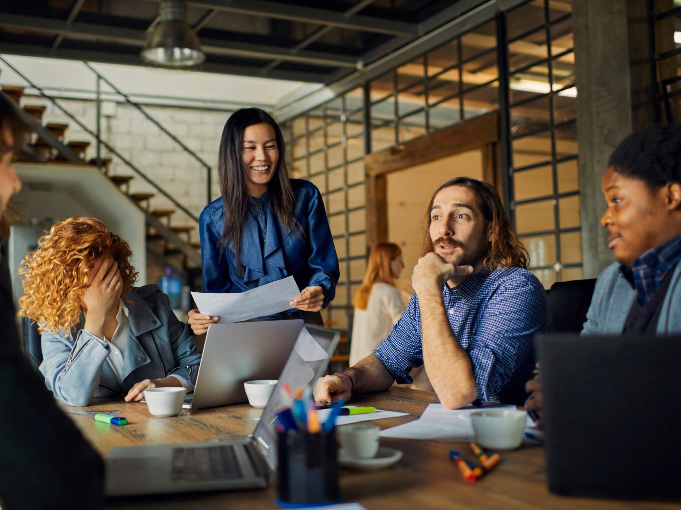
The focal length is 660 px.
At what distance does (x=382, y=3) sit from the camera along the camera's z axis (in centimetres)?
535

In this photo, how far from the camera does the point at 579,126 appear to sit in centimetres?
423

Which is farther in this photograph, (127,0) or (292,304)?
(127,0)

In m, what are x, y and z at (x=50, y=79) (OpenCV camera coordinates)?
(-3.18, -1.93, 7.19)

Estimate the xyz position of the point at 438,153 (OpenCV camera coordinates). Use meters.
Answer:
(0.82, -0.85, 5.60)

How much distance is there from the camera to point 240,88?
804 cm

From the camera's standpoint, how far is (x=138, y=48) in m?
6.12

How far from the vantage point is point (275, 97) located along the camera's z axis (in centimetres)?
819

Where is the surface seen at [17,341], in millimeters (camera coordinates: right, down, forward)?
(-346, 92, 698)

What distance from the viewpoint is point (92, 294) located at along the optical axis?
1.73m

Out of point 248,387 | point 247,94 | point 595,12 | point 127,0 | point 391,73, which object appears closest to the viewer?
point 248,387

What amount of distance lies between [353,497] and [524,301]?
0.92 meters

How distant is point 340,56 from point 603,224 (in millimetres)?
5452

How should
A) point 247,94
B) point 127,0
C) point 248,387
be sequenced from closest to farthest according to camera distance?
1. point 248,387
2. point 127,0
3. point 247,94

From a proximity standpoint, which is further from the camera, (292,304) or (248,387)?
(292,304)

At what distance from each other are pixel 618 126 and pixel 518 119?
1007mm

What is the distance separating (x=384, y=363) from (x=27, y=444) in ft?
4.04

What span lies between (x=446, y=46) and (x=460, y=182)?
3985mm

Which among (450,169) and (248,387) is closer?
(248,387)

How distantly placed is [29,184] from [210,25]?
7.38 feet

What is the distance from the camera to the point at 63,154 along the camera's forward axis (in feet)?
22.2

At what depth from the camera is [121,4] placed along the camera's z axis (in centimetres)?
517

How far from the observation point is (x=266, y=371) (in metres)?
1.65
